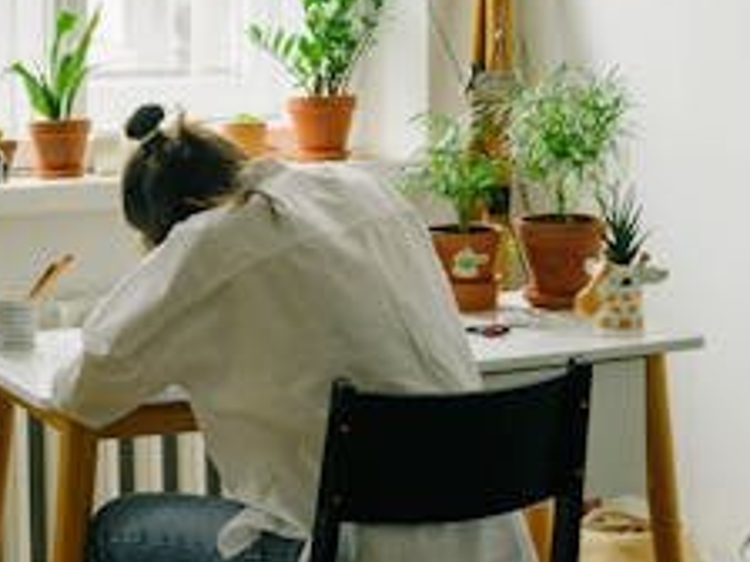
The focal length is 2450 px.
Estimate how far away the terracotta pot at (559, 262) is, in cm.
421.5
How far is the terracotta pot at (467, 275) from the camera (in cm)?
421.5
